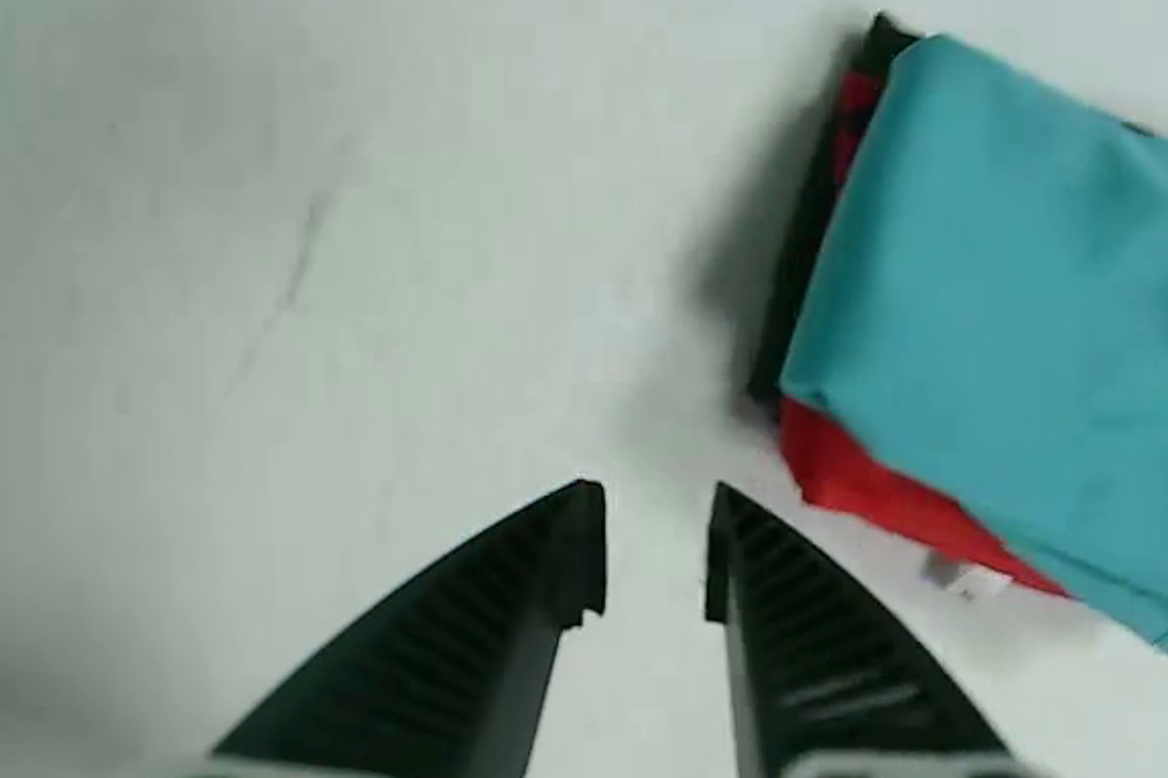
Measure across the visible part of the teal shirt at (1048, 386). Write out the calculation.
True span ≈ 14.2 cm
Opposite edges: (980, 565), (1146, 130)
Span in pixels = √((1146 − 980)² + (565 − 130)²) = 466 px
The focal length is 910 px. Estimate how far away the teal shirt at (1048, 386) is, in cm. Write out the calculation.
Depth = focal length × true span ÷ span in pixels = 910 × 14.2 ÷ 466 = 27.7 cm
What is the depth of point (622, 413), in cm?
29.9
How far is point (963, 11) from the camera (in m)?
0.323
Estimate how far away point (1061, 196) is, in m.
0.271
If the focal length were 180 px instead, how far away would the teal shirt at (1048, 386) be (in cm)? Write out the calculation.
Depth = focal length × true span ÷ span in pixels = 180 × 14.2 ÷ 466 = 5.5 cm
